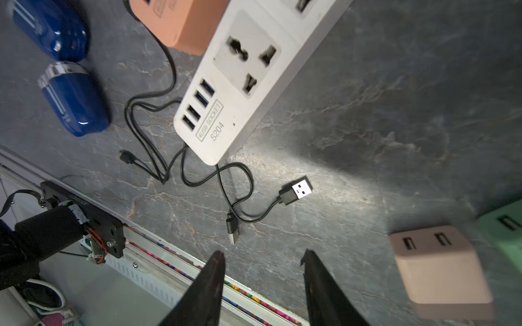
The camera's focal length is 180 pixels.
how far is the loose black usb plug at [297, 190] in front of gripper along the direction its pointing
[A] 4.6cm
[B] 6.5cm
[B] 6.5cm
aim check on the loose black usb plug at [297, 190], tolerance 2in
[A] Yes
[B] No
[A] Yes
